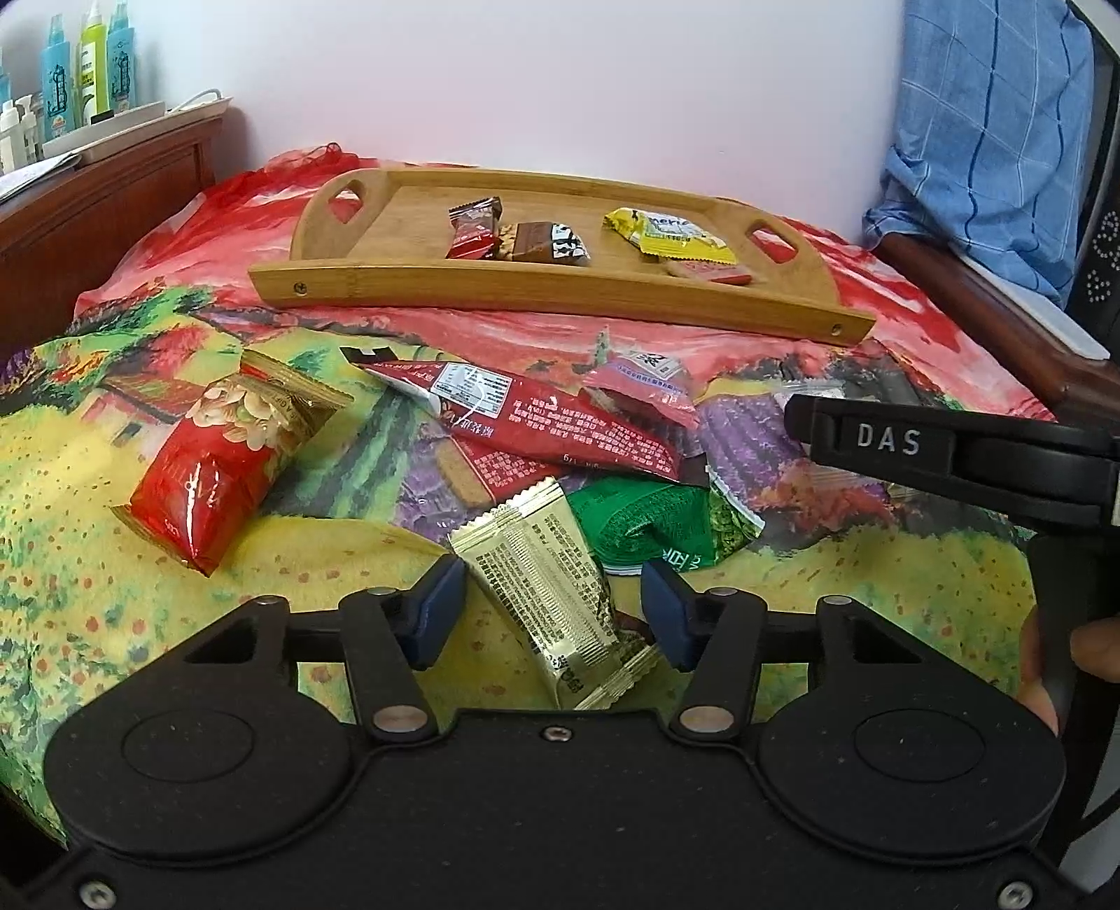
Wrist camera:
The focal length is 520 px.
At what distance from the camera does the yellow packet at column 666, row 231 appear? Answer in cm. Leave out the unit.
35.9
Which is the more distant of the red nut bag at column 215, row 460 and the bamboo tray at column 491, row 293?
bamboo tray
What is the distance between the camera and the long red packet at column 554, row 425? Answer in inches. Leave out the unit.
7.6
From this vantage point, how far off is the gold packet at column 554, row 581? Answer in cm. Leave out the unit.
13.9
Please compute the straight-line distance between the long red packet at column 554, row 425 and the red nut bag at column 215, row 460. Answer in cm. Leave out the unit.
12.1
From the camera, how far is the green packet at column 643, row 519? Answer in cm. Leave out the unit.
16.3
